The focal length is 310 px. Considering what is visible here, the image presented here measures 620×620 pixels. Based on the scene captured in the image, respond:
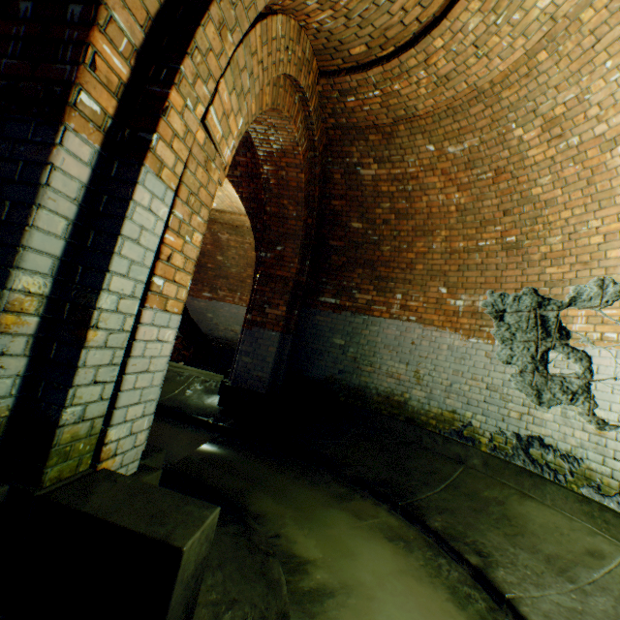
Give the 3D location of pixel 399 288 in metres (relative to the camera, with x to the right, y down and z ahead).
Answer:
(1.61, -0.39, 5.59)

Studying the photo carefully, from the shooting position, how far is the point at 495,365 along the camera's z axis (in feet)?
14.5

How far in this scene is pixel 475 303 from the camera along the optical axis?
4.80 meters

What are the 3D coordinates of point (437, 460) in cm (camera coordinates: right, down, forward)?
(180, 213, 439)

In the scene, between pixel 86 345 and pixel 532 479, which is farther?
pixel 532 479

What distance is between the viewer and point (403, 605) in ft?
7.02

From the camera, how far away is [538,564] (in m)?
2.72

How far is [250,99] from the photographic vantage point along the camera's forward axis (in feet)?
7.64

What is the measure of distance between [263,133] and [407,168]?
7.34 feet

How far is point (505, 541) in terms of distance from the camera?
118 inches

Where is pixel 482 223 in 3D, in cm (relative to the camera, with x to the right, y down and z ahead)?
(257, -129, 461)

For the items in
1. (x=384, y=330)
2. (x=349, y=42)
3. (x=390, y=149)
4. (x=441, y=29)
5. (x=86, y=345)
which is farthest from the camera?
(x=384, y=330)

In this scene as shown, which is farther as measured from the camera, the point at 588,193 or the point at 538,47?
the point at 588,193

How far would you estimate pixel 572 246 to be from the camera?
149 inches

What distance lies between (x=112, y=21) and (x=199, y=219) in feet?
3.16

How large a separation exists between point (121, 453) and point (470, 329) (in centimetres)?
469

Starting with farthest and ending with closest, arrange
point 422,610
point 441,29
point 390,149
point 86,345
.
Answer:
point 390,149 > point 441,29 > point 422,610 > point 86,345

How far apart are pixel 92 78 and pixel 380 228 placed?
4.78 meters

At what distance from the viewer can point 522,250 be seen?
14.1ft

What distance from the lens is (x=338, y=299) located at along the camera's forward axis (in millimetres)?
6012

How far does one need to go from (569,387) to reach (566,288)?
1.22 m

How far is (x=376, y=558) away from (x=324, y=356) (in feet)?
11.7

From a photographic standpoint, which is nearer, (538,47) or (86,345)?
(86,345)
